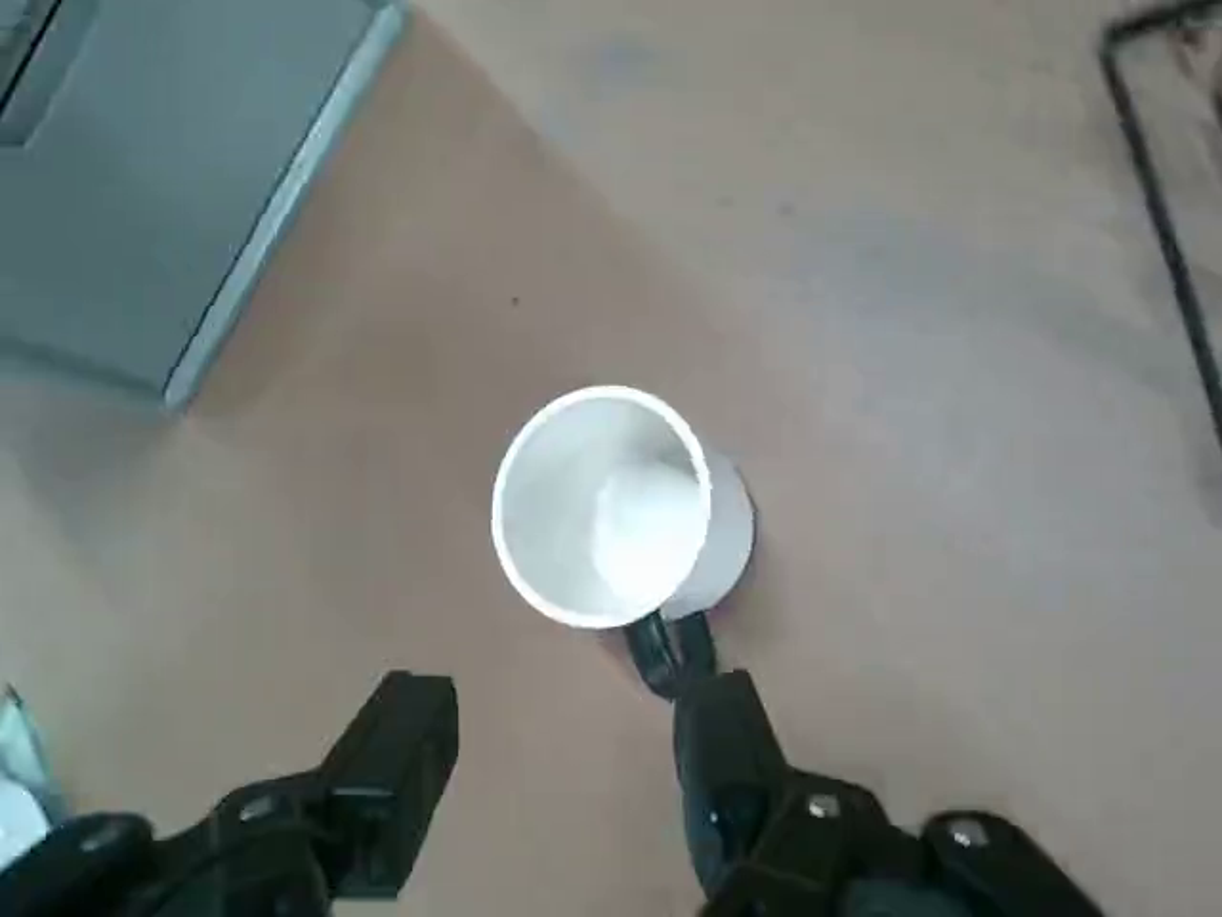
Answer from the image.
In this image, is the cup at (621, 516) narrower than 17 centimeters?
Yes.
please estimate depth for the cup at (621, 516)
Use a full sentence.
Along the camera's viewing axis, the cup at (621, 516) is 37.5 centimeters out.
